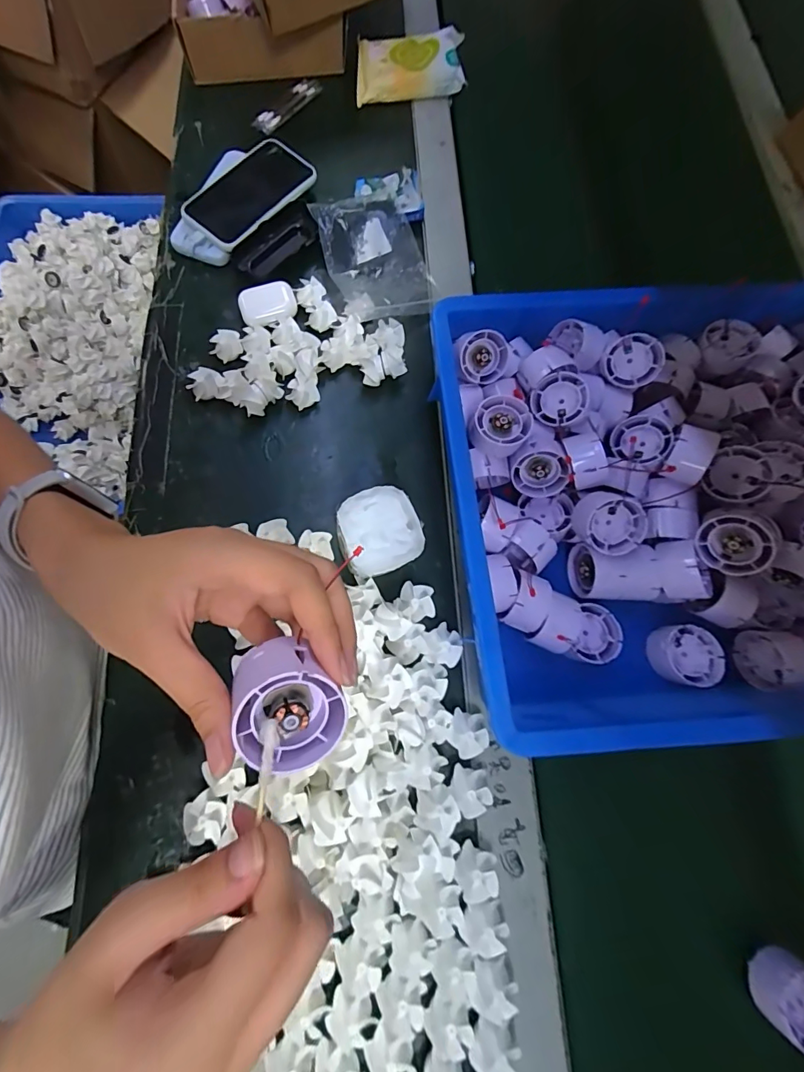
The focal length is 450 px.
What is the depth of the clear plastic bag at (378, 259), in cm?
49.4
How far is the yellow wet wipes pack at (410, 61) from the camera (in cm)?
57.3
